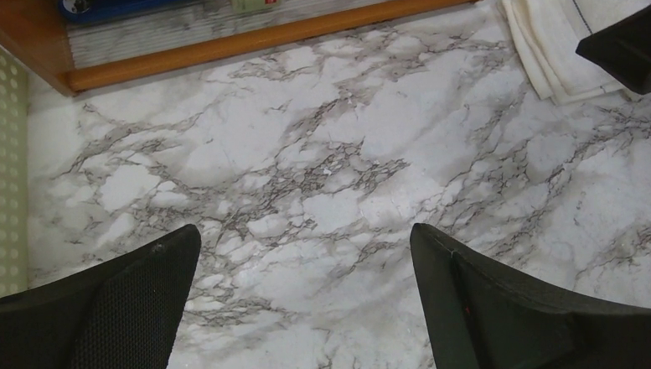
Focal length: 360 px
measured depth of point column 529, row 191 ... 40.9 centimetres.
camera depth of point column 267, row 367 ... 33.4 centimetres.
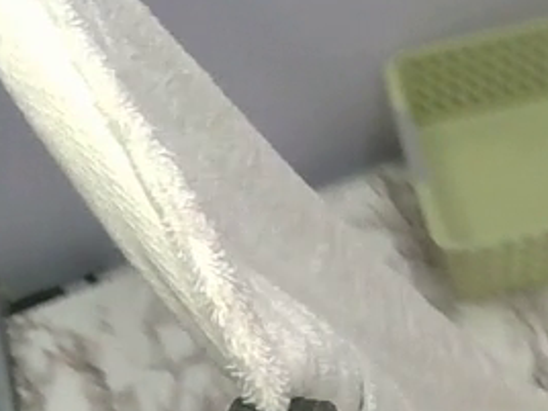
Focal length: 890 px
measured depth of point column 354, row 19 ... 71.7 centimetres.
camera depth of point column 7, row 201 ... 74.0 centimetres.
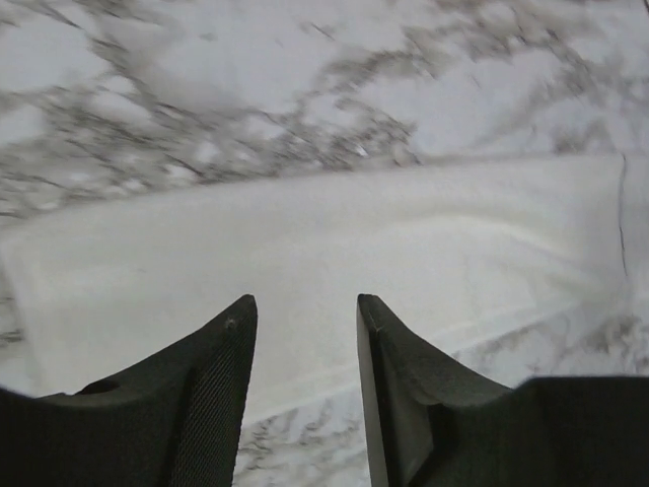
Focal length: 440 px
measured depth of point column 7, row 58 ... 23.2 centimetres.
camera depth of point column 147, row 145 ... 26.3 centimetres.
